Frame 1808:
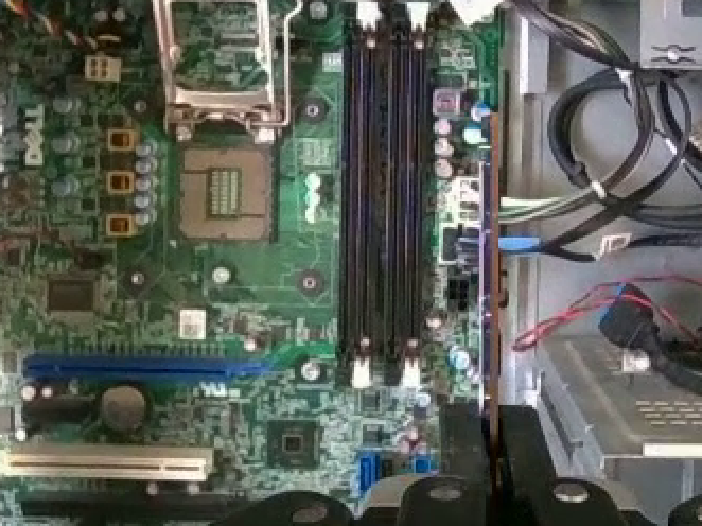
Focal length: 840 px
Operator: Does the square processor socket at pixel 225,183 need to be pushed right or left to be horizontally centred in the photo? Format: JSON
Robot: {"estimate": "right"}
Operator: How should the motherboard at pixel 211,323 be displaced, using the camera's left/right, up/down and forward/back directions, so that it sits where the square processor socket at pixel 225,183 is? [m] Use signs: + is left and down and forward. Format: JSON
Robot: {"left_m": -0.008, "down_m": -0.062, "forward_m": -0.004}
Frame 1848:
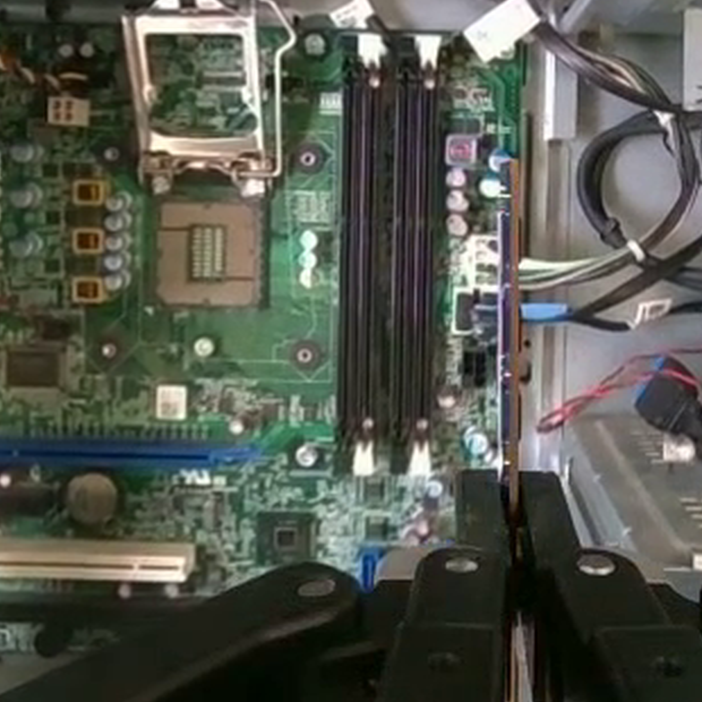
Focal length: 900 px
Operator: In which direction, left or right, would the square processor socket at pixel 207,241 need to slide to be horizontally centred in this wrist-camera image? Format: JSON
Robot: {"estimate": "right"}
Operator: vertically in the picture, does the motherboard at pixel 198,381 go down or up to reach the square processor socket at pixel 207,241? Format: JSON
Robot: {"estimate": "up"}
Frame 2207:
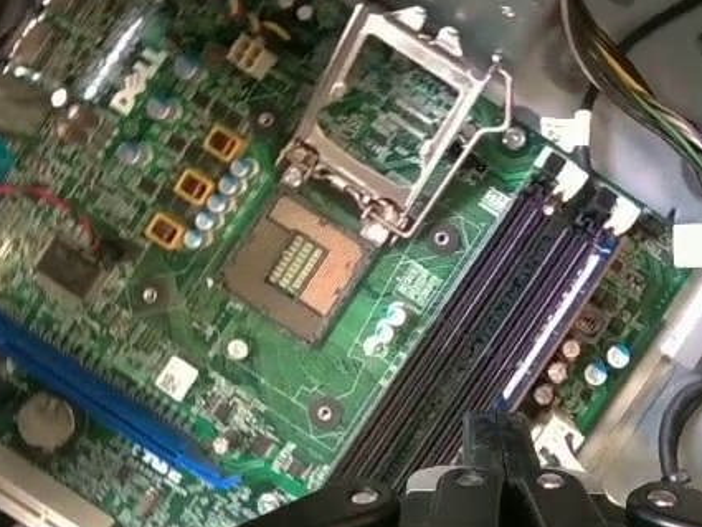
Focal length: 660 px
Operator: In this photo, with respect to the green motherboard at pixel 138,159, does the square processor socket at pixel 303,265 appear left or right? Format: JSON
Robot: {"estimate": "right"}
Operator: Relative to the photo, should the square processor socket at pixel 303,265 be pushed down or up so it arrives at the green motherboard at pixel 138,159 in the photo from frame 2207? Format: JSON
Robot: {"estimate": "up"}
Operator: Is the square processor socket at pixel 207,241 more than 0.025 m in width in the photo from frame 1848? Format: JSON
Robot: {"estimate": true}
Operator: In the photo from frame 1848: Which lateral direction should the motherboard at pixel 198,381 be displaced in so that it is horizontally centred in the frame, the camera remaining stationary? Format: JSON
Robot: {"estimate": "right"}
